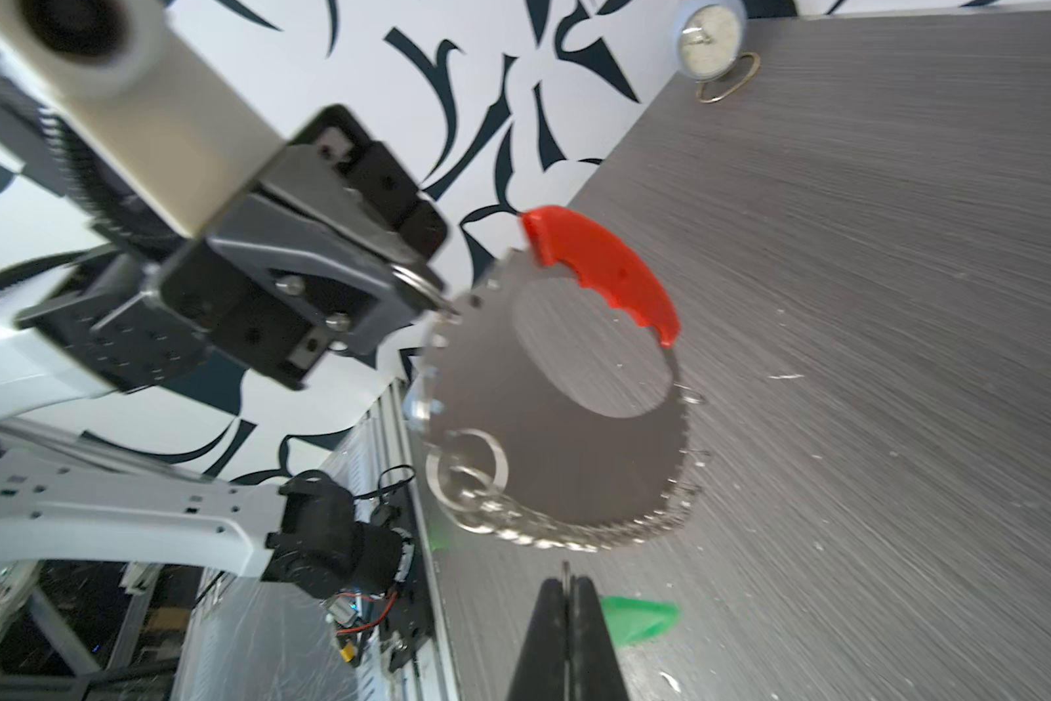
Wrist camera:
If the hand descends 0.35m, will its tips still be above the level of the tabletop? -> No
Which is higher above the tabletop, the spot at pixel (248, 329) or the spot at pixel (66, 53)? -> The spot at pixel (66, 53)
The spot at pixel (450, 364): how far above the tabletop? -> Approx. 0.253m
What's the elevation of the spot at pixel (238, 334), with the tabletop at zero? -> Approx. 0.292m
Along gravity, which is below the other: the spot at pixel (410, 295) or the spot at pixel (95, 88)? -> The spot at pixel (410, 295)
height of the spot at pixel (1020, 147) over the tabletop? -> Approx. 0.000m
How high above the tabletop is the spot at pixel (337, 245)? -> Approx. 0.292m
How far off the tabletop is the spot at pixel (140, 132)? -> Approx. 0.344m
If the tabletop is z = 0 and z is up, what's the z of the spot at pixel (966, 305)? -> Approx. 0.000m
